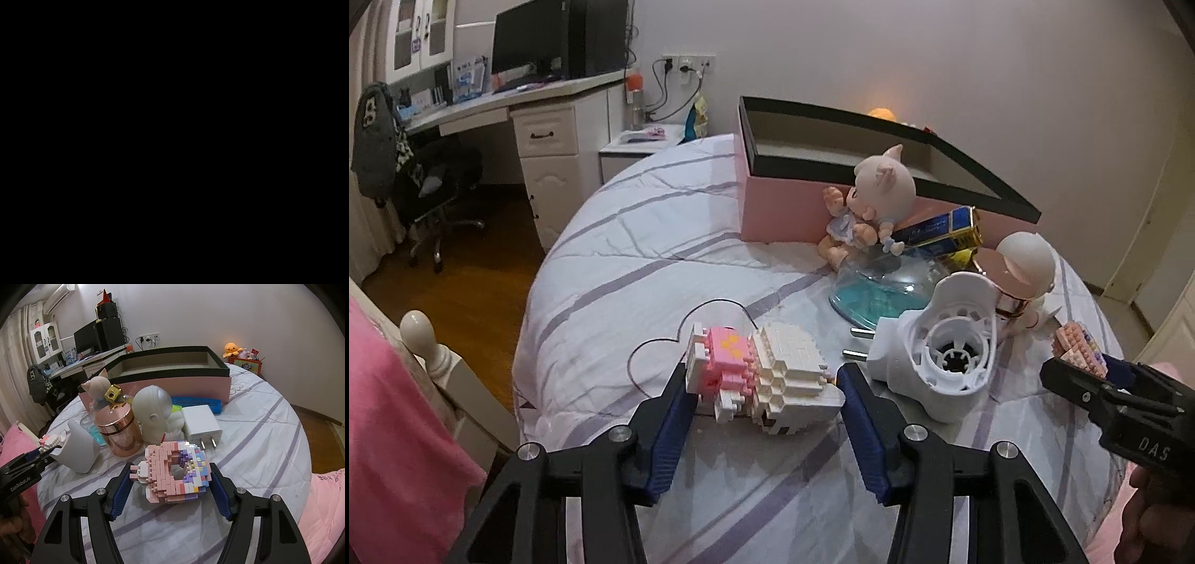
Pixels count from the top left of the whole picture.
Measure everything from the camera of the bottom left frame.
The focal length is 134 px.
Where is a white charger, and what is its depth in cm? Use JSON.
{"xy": [201, 423], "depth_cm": 14.5}
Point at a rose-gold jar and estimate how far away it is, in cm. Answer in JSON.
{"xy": [118, 430], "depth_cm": 12.7}
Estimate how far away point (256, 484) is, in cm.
10.1
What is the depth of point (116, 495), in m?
0.072
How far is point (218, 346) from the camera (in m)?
1.083
